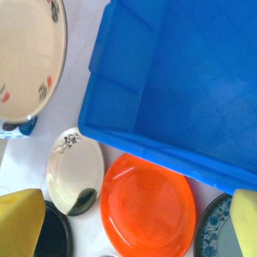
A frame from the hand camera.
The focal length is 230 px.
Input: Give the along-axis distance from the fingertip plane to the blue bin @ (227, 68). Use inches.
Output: 7.8 in from the fingertips.
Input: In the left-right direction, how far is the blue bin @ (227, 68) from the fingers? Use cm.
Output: About 10.7 cm to the right.
